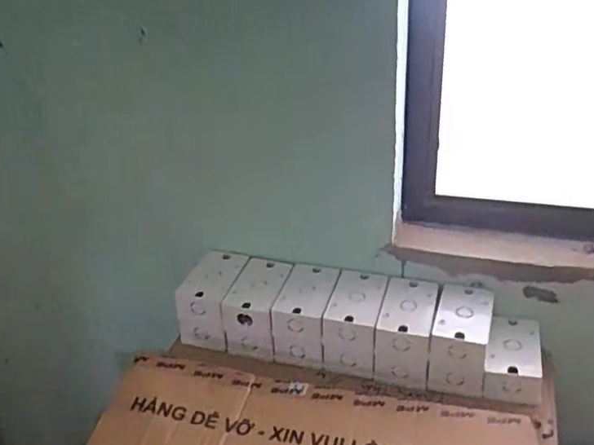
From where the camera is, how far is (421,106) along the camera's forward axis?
74.8 centimetres

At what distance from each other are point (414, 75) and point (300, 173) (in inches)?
8.82

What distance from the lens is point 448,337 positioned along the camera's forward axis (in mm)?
660

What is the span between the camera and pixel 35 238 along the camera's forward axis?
3.133ft

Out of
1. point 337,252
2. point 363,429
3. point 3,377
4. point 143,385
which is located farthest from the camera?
point 3,377

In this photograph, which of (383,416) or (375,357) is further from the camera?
(375,357)

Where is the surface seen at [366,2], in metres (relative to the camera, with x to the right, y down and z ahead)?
(0.066, -0.207, 0.553)

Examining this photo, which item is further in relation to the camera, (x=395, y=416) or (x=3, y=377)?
(x=3, y=377)

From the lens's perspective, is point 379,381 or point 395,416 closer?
point 395,416

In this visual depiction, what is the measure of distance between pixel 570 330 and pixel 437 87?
34.9 cm

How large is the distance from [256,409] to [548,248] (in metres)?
0.410

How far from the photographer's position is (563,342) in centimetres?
71.9

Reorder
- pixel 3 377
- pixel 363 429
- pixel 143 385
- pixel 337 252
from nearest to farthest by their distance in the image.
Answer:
pixel 363 429
pixel 143 385
pixel 337 252
pixel 3 377

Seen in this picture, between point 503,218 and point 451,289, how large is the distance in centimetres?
13.2

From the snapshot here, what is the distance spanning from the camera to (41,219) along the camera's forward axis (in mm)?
924

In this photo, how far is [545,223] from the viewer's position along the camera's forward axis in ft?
2.537

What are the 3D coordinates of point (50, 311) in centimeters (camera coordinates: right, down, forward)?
(-42.5, 15.5, 104.0)

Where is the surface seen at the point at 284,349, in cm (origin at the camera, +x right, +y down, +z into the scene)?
(-1.5, 15.8, 73.4)

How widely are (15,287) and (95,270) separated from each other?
0.155m

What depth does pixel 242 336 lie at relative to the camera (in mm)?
738

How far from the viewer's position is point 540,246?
2.427 feet

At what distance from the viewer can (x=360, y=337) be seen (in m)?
0.690

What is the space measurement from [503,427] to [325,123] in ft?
1.187
